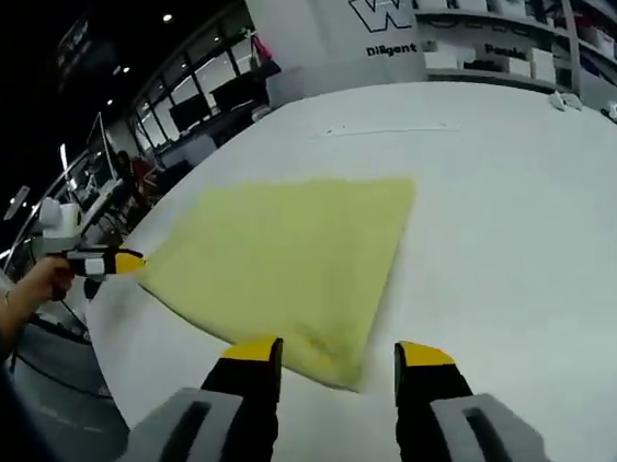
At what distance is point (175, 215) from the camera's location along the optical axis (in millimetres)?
343

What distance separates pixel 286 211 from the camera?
23.0 cm

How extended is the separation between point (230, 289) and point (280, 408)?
0.350ft

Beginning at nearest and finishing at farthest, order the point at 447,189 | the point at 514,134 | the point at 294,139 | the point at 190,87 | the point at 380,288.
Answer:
1. the point at 380,288
2. the point at 447,189
3. the point at 514,134
4. the point at 294,139
5. the point at 190,87

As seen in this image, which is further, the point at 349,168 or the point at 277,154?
the point at 277,154

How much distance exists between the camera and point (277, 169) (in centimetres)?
31.0

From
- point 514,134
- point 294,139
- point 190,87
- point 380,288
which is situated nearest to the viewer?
point 380,288

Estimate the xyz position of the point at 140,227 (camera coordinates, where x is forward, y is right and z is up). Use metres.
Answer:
(0.392, -0.354, 0.010)

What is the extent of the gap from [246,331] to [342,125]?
13.34 inches

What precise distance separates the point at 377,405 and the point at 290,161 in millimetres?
298

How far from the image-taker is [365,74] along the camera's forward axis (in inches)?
27.94

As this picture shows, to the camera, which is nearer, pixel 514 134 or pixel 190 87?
pixel 514 134

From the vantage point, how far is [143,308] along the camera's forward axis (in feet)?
0.70

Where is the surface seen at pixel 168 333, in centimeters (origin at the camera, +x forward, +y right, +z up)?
(17.5, -13.6, -9.5)

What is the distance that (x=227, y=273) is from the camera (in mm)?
199

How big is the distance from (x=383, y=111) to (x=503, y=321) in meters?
0.38

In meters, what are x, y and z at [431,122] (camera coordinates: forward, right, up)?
(0.282, 0.179, 0.166)

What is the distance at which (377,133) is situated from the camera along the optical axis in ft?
0.98

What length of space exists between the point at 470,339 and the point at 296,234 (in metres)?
0.16

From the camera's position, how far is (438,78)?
0.53m

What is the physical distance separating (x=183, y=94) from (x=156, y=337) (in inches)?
119.19

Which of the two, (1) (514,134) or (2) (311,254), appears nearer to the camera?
(2) (311,254)

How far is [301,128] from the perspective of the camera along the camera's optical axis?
0.41m
